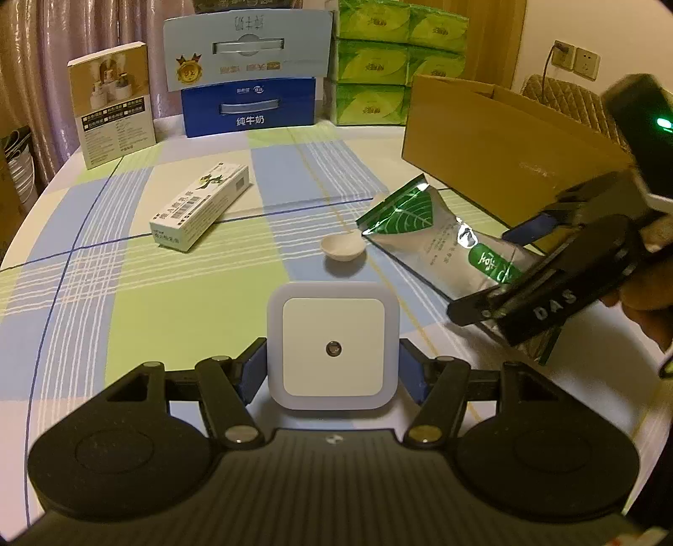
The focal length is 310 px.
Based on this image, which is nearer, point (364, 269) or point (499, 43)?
point (364, 269)

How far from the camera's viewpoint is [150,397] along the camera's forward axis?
0.07 metres

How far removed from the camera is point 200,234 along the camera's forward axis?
266 mm

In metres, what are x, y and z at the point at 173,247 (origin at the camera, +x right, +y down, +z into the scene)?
(-0.141, -0.018, 0.250)

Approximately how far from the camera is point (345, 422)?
15.2cm

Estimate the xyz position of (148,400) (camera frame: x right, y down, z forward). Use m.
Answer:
(-0.049, 0.035, 0.067)

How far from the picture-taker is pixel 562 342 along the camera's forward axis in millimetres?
198

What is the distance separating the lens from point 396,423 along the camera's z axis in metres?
0.15

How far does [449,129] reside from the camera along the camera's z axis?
0.33 meters

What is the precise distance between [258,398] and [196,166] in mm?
329

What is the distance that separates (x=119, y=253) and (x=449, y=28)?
0.62m

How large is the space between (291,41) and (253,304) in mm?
424

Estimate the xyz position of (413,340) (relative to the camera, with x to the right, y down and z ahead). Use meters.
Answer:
(0.052, 0.048, 0.199)

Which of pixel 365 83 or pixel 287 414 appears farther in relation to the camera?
pixel 365 83

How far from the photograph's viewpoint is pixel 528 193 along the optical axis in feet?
0.90

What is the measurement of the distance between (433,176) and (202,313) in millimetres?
325

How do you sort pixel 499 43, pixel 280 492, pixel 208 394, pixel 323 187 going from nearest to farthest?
pixel 280 492 < pixel 208 394 < pixel 323 187 < pixel 499 43

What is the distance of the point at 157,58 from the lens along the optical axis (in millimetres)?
958

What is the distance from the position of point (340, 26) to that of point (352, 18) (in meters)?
0.03

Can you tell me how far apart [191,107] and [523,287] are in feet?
1.67

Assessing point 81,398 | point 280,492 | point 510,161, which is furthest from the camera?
point 510,161

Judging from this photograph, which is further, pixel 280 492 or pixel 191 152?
pixel 191 152

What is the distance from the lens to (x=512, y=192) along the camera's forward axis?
293 mm
